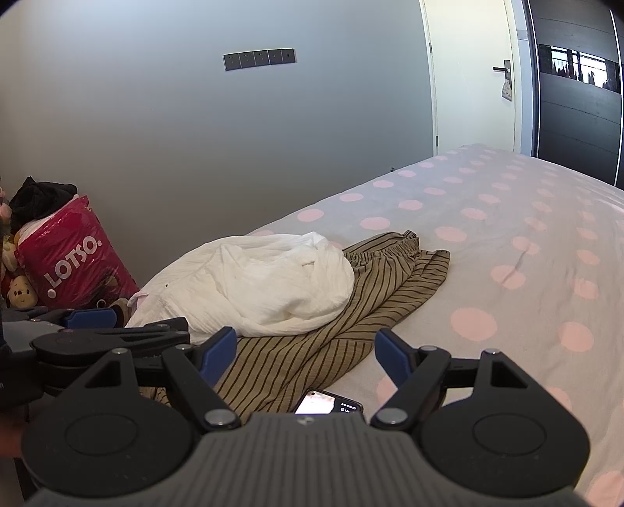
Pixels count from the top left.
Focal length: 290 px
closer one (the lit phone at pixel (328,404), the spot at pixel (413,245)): lit phone at pixel (328,404)
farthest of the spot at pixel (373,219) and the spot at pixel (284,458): spot at pixel (373,219)
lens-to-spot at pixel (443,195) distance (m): 0.767
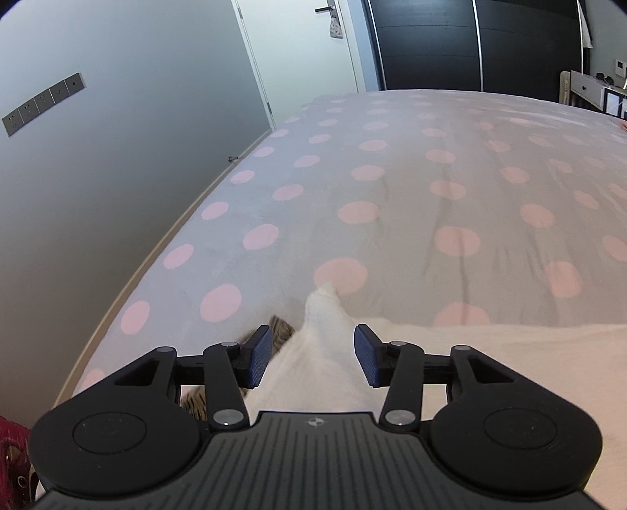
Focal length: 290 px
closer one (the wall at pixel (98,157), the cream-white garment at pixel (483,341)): cream-white garment
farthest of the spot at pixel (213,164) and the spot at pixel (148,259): spot at pixel (213,164)
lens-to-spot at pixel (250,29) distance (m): 1.741
